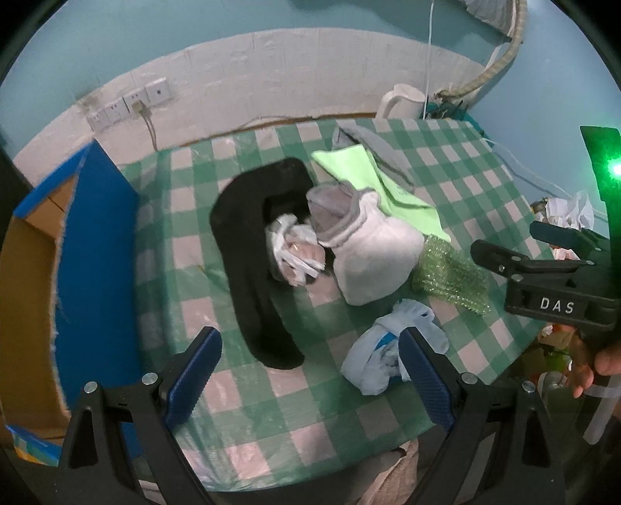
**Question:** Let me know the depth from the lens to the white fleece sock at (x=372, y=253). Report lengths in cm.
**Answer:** 19.6 cm.

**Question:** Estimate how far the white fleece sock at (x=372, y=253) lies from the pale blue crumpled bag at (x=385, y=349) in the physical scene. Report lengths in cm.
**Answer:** 8.0 cm.

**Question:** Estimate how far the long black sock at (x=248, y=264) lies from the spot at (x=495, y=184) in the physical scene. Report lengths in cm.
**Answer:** 41.8 cm.

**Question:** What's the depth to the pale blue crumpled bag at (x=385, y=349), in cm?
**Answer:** 17.4 cm.

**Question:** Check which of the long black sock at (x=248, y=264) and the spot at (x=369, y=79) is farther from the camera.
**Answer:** The spot at (x=369, y=79).

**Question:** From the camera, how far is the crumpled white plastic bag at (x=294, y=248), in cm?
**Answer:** 19.8 cm.

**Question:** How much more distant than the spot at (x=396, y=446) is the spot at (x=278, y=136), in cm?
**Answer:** 13.4 cm.

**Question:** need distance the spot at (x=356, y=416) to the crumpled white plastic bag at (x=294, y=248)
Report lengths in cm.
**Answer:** 15.8 cm.

